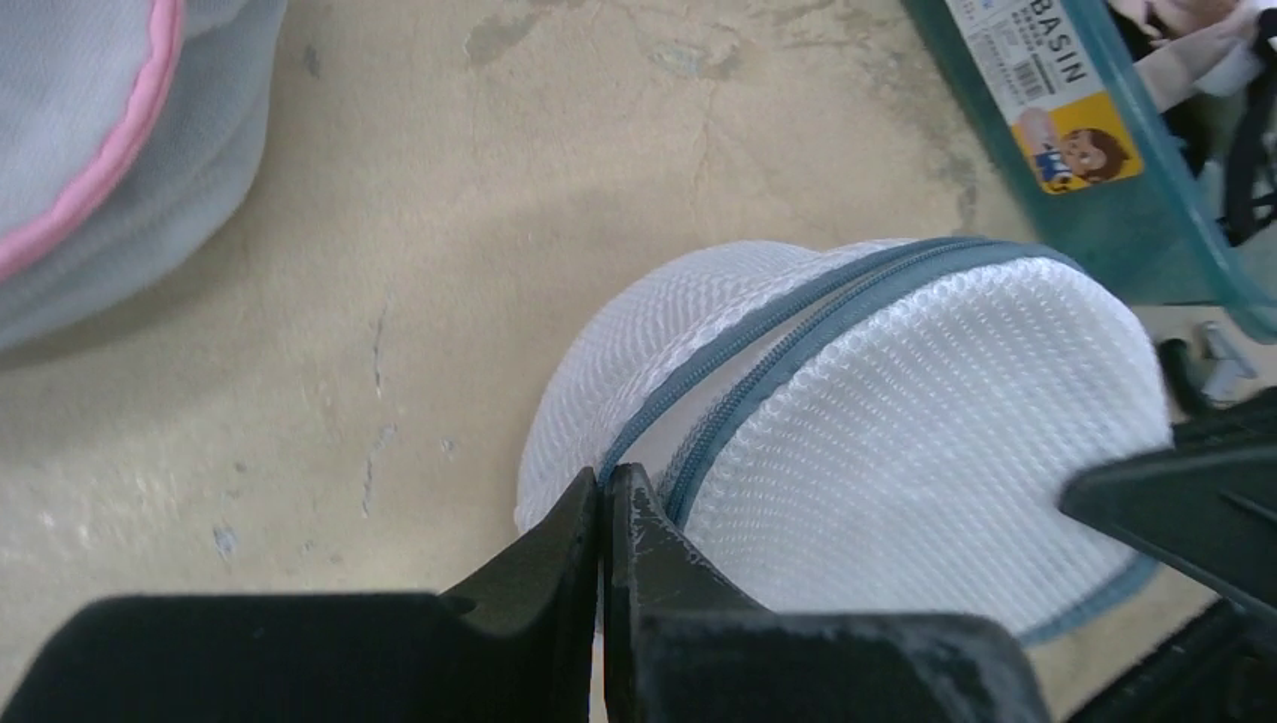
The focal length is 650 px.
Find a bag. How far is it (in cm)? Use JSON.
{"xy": [862, 398], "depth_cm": 14.3}
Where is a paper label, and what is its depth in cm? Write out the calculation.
Pixel: (1026, 48)
Endpoints: (1001, 108), (1092, 63)
Size in pixels = √((1092 − 1001)² + (108 − 63)²) = 102 px
Actual size ≈ 4.4 cm
Depth = focal length × actual size ÷ size in pixels = 650 × 4.4 ÷ 102 = 28.0 cm
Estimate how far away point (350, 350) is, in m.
0.211
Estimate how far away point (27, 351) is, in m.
0.179
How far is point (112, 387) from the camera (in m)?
0.186
